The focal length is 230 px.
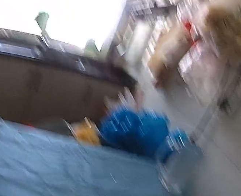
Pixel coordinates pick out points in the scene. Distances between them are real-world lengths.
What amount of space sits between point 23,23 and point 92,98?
3.437 feet

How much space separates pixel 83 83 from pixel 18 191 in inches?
48.10

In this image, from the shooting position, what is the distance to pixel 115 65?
6.786 feet

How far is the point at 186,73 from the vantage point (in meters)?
0.888

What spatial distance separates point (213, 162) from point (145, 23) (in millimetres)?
1314

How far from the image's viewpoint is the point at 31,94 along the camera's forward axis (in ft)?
4.894

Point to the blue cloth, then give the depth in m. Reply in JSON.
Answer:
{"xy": [50, 179], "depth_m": 0.459}

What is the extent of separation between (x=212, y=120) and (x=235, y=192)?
0.311m

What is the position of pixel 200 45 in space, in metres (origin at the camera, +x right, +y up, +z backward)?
(0.325, 0.231, -0.870)

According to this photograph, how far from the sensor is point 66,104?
1.576 m

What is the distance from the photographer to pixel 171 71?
46.71 inches

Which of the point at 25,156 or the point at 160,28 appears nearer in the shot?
the point at 25,156

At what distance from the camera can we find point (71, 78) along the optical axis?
1539mm

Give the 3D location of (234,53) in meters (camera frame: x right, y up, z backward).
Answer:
(0.394, 0.176, -0.702)

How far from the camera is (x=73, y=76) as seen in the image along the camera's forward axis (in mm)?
1537

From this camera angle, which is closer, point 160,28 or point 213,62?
point 213,62

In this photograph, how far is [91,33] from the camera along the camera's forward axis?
6.855 feet

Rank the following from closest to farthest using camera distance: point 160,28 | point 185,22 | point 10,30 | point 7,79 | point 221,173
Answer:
point 221,173 < point 185,22 < point 7,79 < point 160,28 < point 10,30
